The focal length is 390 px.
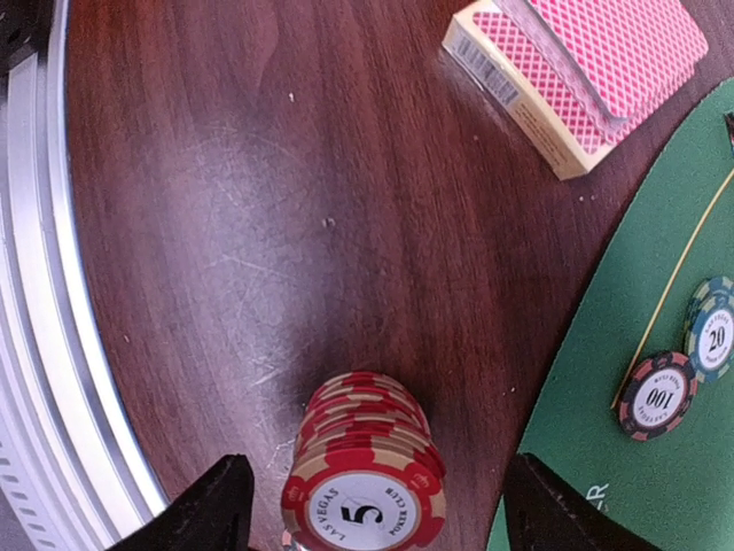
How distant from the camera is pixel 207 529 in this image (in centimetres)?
6.1

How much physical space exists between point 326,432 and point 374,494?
20mm

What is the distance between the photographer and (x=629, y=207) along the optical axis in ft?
0.405

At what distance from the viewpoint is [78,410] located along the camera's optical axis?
0.128m

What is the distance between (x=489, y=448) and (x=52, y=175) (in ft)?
0.680

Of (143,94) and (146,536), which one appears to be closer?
(146,536)

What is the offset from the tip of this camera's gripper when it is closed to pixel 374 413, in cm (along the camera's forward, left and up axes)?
(0.4, 0.1, 1.8)

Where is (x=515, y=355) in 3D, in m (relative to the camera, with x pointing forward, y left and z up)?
(0.129, -0.050, -0.029)

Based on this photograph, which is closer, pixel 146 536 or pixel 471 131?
pixel 146 536

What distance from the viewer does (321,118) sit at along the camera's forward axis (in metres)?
0.122

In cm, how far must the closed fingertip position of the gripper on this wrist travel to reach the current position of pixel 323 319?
5.5

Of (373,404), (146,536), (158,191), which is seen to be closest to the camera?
(146,536)

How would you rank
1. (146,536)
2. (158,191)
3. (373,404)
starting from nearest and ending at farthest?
(146,536) → (373,404) → (158,191)

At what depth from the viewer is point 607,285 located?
0.125 metres

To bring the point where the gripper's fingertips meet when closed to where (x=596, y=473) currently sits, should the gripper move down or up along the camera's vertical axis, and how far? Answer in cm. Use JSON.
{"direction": "down", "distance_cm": 3.1}

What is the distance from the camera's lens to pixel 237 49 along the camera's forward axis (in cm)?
12.0

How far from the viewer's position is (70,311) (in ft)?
0.410

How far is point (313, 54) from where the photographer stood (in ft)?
0.395

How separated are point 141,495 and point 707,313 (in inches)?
10.03

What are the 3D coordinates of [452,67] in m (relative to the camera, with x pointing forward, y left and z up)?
(0.121, -0.028, 0.072)

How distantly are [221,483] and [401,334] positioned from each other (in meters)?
0.074

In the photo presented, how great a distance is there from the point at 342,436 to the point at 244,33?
0.136m

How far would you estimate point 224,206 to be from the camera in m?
0.124

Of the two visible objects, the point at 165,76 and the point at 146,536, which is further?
the point at 165,76

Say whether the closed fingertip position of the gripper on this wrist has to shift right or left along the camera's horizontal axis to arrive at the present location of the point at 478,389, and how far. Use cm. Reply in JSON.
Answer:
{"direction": "right", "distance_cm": 3.6}

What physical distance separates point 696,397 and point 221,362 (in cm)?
20.4

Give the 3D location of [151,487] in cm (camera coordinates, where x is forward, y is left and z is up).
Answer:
(13.1, 9.5, -9.2)
